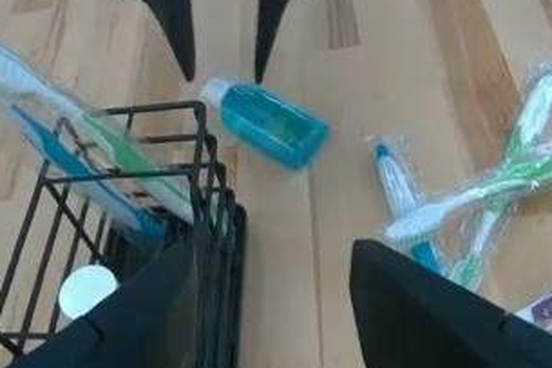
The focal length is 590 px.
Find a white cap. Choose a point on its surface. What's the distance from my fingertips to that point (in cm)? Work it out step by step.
Where the fingertips would meet: at (280, 264), depth ≈ 11.0 cm
White cap: at (91, 283), depth ≈ 21.4 cm
Forward = object depth - fingertip depth = 21.4 - 11.0 = 10.4 cm
Right of the fingertips ≈ -5.9 cm
Down from the fingertips ≈ 2.5 cm
Total distance = √(forward² + right² + down²) = √(10.4² + (-5.9)² + 2.5²) = 12.2 cm
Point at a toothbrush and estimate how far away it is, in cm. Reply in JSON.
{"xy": [531, 173], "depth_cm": 30.4}
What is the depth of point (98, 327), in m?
0.07
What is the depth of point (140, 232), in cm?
31.1
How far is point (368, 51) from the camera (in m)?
0.41
